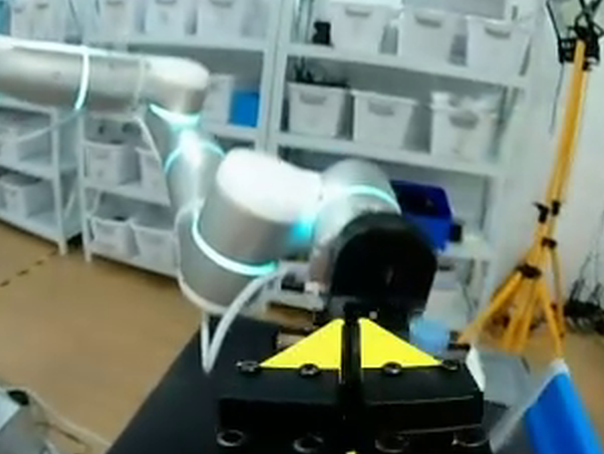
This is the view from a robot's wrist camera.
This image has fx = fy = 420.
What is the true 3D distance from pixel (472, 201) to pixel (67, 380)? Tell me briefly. Pixel (472, 201) and pixel (67, 380) sit about 232.3 cm from each other.
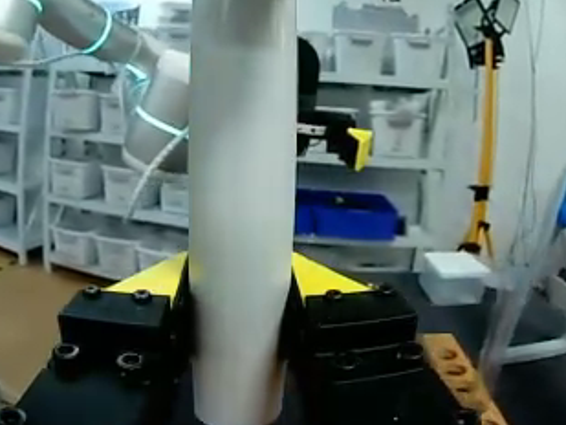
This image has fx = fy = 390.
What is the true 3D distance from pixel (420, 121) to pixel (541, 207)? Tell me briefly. Pixel (420, 121) and pixel (541, 207) sit about 137.0 cm from each other.
